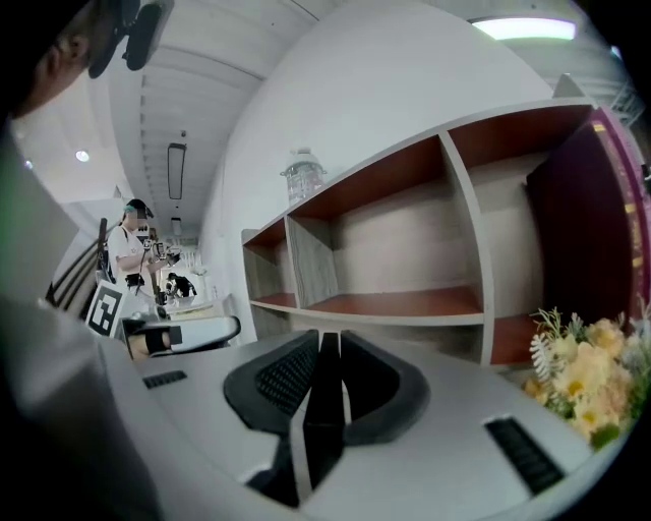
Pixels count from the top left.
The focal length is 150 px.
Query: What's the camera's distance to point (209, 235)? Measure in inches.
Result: I'd estimate 77.8 inches.
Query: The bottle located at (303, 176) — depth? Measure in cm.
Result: About 32.0 centimeters.
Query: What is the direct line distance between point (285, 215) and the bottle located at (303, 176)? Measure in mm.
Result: Best guess: 97 millimeters.
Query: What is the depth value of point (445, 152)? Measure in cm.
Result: Depth: 13.7 centimeters.
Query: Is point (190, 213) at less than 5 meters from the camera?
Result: yes
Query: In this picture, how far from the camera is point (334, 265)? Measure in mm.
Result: Depth: 403 millimeters.
